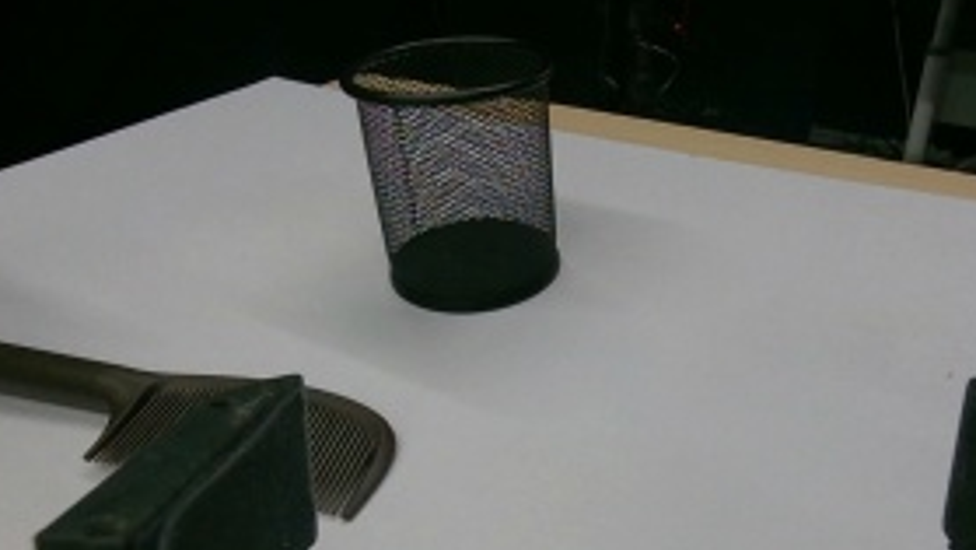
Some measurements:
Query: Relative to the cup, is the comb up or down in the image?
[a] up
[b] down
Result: b
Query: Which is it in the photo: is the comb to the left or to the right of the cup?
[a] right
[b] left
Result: b
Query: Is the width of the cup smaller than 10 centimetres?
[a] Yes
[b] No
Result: a
